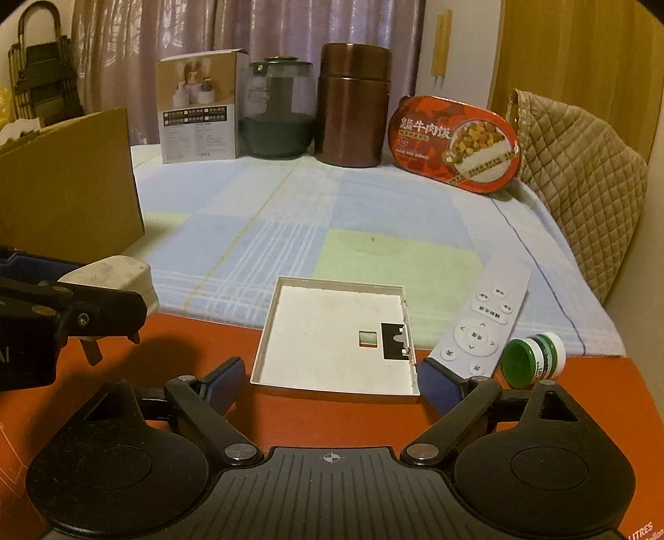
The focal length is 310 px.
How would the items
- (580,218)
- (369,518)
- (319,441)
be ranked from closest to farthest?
(369,518) → (319,441) → (580,218)

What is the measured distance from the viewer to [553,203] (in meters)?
0.455

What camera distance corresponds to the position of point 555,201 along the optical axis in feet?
1.484

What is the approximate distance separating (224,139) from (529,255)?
45.3cm

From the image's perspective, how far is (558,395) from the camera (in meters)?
0.067

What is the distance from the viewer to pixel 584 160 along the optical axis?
0.410 m

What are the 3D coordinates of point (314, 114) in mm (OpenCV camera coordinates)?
(-27, -273, 435)

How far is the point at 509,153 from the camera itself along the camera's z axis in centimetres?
36.3

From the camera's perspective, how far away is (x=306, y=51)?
1014 millimetres

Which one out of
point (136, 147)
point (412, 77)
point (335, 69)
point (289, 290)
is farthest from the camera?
point (412, 77)

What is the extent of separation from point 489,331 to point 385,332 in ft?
0.223

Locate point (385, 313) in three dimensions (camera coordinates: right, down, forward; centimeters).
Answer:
(3.6, 1.7, 20.3)

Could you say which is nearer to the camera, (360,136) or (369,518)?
(369,518)

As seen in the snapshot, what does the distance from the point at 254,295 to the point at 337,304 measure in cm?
5.7

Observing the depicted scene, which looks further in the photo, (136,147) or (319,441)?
(136,147)

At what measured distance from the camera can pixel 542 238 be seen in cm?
32.4

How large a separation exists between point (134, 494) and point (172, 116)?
0.511 meters

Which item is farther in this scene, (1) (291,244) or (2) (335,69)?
(2) (335,69)

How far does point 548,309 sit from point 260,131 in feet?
1.449

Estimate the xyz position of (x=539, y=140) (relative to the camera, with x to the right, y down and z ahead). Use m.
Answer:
(0.367, -0.259, 0.412)

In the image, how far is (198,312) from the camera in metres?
0.193

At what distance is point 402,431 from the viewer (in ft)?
0.458

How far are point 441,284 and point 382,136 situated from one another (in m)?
0.307
